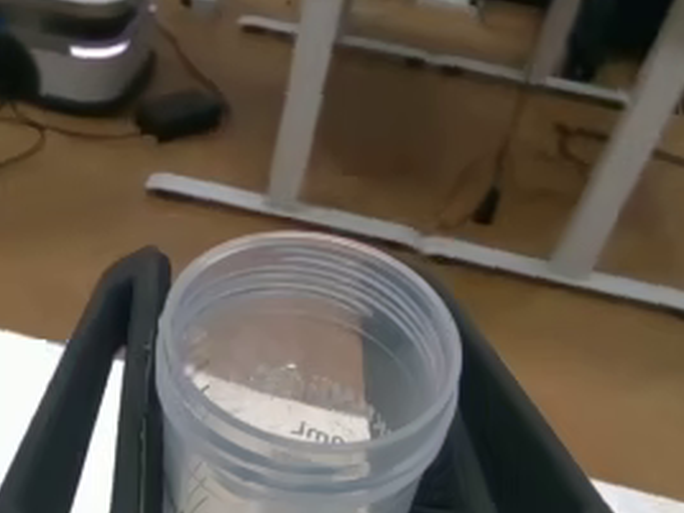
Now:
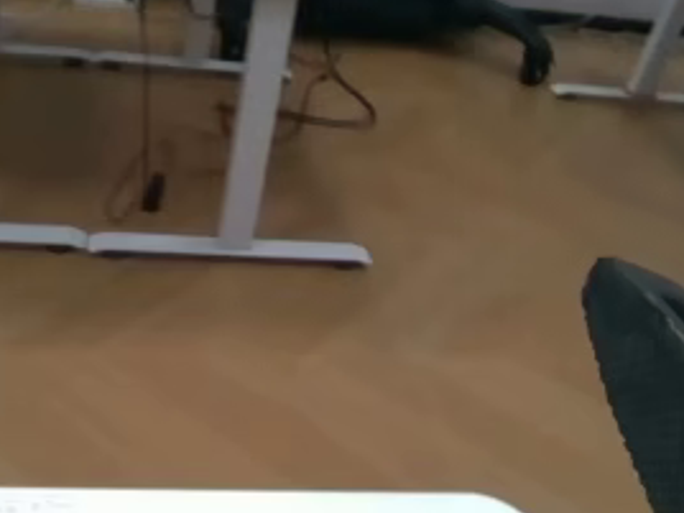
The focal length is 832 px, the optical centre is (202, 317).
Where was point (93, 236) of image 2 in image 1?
[426, 238]
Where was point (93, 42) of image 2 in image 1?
[434, 44]
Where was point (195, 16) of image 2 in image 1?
[549, 31]
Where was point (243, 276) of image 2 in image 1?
[572, 306]
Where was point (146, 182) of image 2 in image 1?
[483, 195]
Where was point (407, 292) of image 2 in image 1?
out of view
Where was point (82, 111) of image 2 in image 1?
[420, 112]
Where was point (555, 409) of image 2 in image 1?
out of view
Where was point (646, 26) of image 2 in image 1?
out of view
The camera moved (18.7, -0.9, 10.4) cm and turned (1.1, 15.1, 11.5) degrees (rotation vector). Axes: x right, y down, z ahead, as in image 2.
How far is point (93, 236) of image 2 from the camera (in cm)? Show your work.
Same point in image 1: (426, 238)
Lens distortion: small
With the camera's turn undone = (426, 238) rotated by (-1.1, -15.1, -11.5) degrees = (185, 236)
Shift in x = 185 - 93 = 92 px
Pixels from centre = 185 - 202 = -17 px
Depth = (focal length * move right - pixels from centre * move ahead) / shift = (832 * 18.7 - (-17) * 10.4) / 92 = (15558.4 - (-176.8)) / 92 = 15735.2 / 92 = 171.0 cm
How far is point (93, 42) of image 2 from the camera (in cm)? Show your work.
Same point in image 1: (434, 44)
Lens distortion: small
With the camera's turn undone = (434, 44) rotated by (-1.1, -15.1, -11.5) degrees = (155, 51)
Shift in x = 155 - 93 = 62 px
Pixels from centre = 155 - 202 = -47 px
Depth = (focal length * move right - pixels from centre * move ahead) / shift = (832 * 18.7 - (-47) * 10.4) / 62 = (15558.4 - (-488.8)) / 62 = 16047.2 / 62 = 258.8 cm
